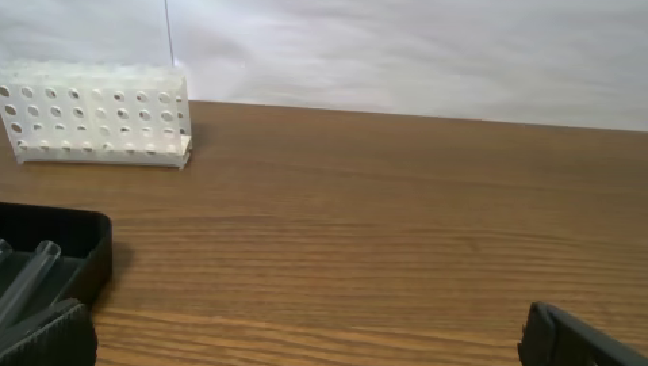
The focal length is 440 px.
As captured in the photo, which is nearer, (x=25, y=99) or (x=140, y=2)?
(x=25, y=99)

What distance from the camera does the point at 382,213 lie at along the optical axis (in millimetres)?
426

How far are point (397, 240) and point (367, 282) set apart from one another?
63 mm

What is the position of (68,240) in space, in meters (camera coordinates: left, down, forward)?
(0.198, 0.045, 0.333)

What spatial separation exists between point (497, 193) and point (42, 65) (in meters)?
0.492

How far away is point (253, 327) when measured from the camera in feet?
0.984

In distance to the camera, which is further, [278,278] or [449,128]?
[449,128]

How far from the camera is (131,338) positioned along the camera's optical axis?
284 mm

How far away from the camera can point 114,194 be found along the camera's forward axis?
41.9cm

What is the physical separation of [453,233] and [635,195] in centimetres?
23.9

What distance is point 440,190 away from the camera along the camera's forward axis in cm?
47.0

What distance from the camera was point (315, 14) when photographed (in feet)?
1.852

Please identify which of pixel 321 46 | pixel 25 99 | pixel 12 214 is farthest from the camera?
pixel 321 46

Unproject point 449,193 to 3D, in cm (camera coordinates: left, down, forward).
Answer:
(-13.1, 1.1, 46.6)

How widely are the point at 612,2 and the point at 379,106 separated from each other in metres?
0.304

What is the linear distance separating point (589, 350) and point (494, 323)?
0.883 ft

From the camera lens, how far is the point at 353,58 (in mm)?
594

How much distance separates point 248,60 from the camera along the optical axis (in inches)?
23.47

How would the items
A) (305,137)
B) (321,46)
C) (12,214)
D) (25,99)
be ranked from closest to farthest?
(12,214) < (25,99) < (305,137) < (321,46)

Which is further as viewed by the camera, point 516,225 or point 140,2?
point 140,2

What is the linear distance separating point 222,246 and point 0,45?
1.584ft

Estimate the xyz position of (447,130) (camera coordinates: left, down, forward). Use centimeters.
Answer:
(-16.3, -6.9, 59.5)

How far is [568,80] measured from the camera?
60.3 centimetres
